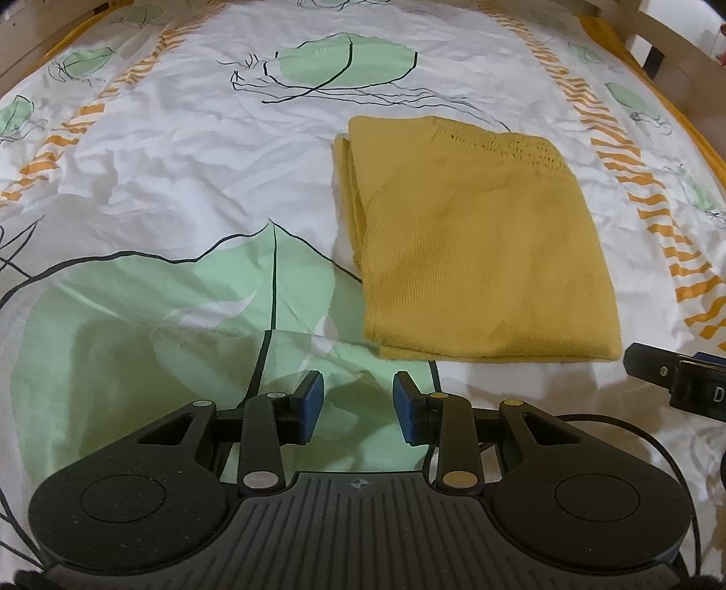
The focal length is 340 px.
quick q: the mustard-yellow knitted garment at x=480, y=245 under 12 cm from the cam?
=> Nope.
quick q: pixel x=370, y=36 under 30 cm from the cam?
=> Nope.
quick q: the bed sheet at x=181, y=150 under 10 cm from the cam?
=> Nope.
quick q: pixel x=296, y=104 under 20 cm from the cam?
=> Nope.
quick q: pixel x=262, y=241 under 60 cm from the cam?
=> Yep.
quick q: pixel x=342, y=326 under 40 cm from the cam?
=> Yep.
